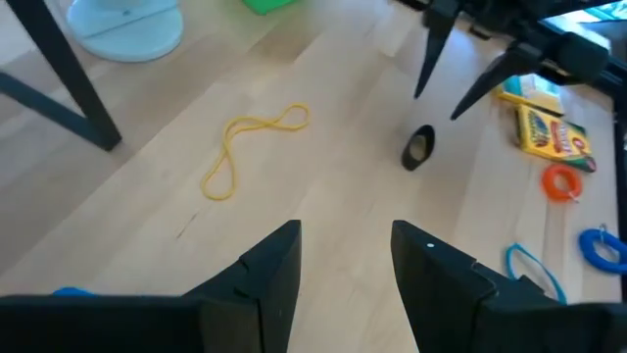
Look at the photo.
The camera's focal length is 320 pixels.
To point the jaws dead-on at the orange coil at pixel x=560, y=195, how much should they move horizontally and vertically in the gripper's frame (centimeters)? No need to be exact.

right 27, then down 8

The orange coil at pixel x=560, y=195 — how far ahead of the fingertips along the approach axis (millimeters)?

235

